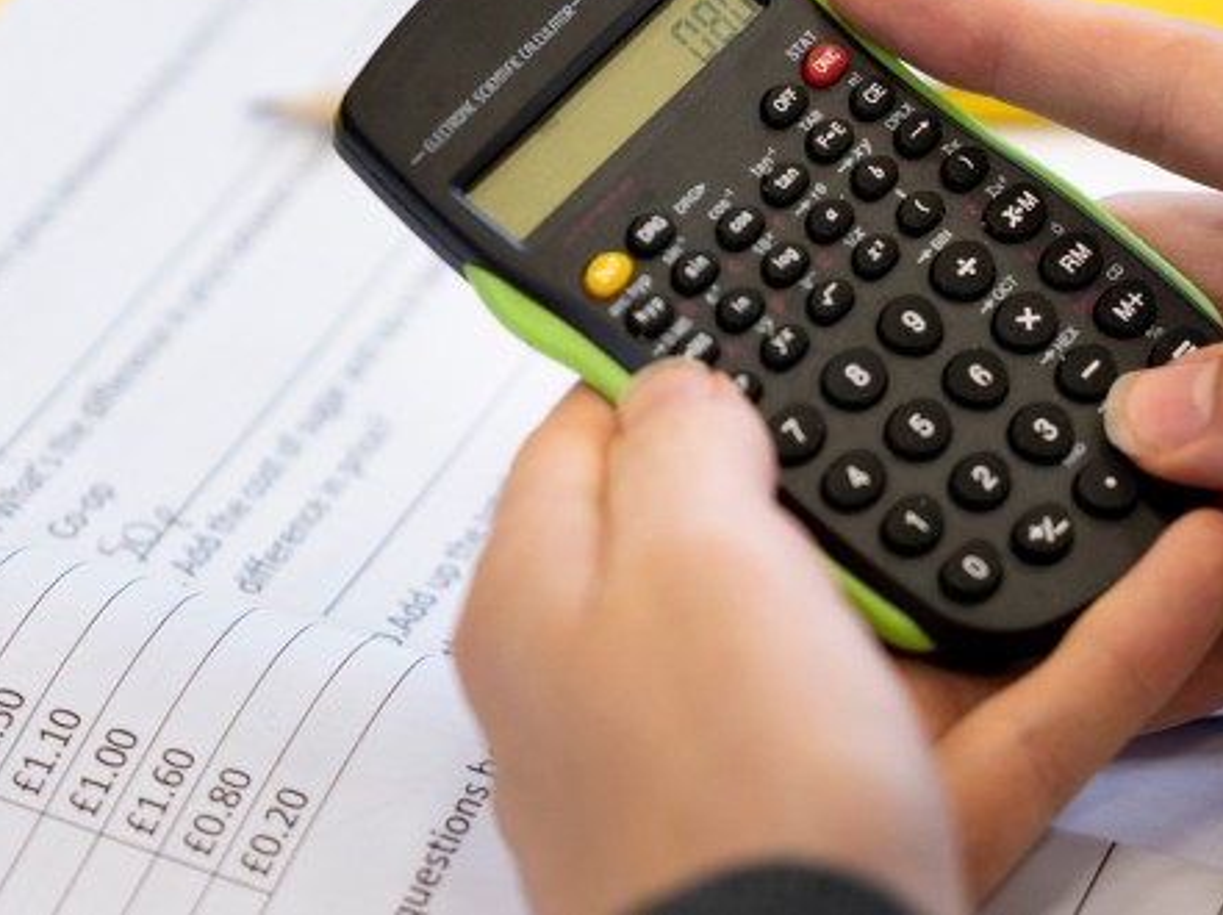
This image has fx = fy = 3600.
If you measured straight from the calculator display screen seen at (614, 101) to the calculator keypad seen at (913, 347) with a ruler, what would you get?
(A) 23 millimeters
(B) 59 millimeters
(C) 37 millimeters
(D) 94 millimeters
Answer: B
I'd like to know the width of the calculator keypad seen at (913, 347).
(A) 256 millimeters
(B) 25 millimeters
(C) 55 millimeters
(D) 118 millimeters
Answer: C
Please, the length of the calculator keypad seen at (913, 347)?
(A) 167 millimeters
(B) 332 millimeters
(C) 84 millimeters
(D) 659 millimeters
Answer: C
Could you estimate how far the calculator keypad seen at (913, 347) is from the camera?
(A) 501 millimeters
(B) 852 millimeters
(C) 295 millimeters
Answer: A
